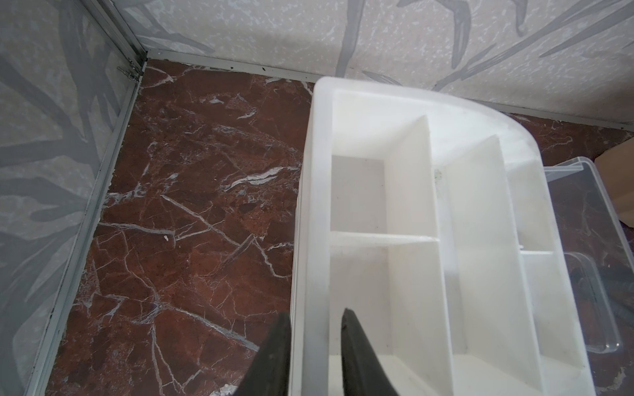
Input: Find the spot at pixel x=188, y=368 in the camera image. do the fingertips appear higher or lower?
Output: Higher
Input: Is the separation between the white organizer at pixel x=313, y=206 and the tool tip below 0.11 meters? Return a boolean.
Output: True
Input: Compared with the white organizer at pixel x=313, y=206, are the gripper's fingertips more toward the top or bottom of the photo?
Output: Bottom
